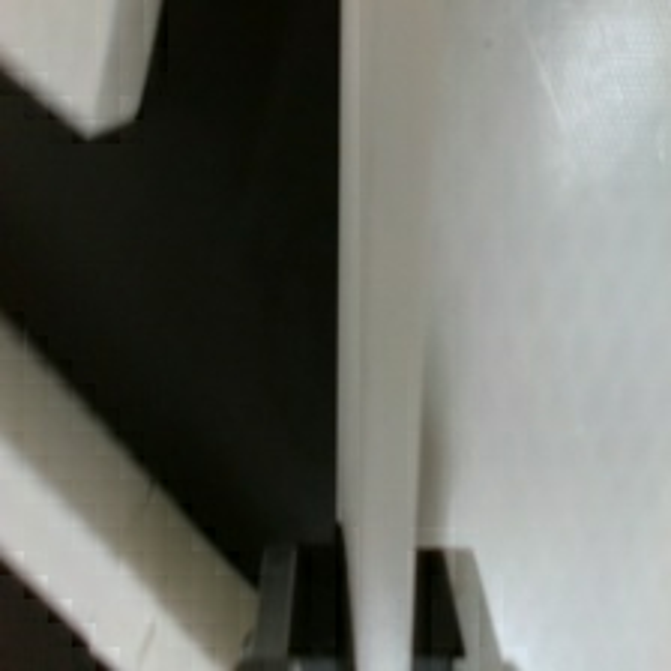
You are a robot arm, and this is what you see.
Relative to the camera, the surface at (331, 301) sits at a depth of 16.1 centimeters.
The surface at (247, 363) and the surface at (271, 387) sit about 1.0 centimeters from each other.
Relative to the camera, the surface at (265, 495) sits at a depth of 17.4 centimeters.
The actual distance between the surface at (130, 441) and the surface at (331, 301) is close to 7.9 centimeters.
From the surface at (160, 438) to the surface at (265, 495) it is 3.9 centimeters.
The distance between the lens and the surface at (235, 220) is 15.7 centimeters.
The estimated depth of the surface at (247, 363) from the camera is 16.6 centimeters.
